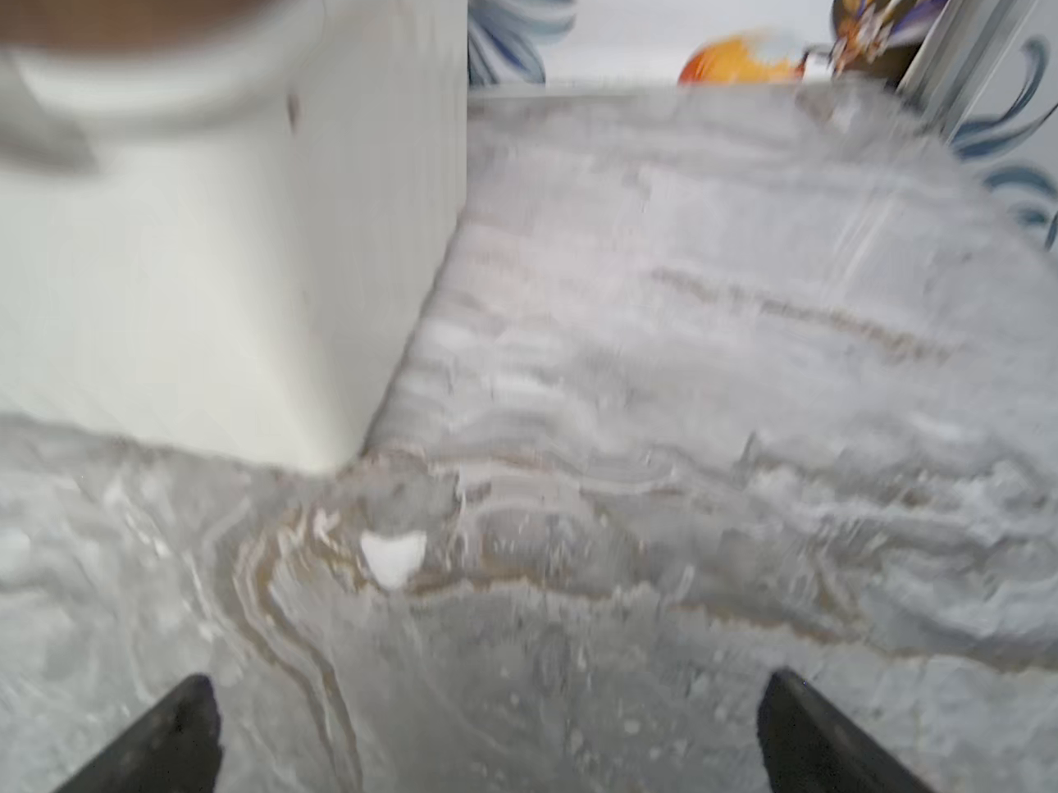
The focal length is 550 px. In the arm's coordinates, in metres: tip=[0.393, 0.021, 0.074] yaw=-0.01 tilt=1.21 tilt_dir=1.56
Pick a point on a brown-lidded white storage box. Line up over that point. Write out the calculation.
Brown-lidded white storage box: pixel (115, 251)
Going straight down, the gripper lands at: (498, 782)
Offset right in the picture ≈ -0.084 m
Offset up in the picture ≈ 0.074 m
Picture right, in the arm's axes = (cos(yaw), sin(yaw)) = (cos(-0.01), sin(-0.01)) = (1.000, -0.010)
Picture up, in the arm's axes = (-sin(yaw), cos(yaw)) = (0.010, 1.000)
Move = offset right * picture right + offset up * picture up = -0.084 * (1.000, -0.010) + 0.074 * (0.010, 1.000) = (-0.083, 0.075) m
Goal = tip + move = (0.393, 0.021) + (-0.083, 0.075) = (0.310, 0.096) m
Length of the move = sqrt((-0.083)^2 + 0.075^2) = 0.112 m
Lined up already (within 0.02 m)? 0.112 >= 0.02, so no
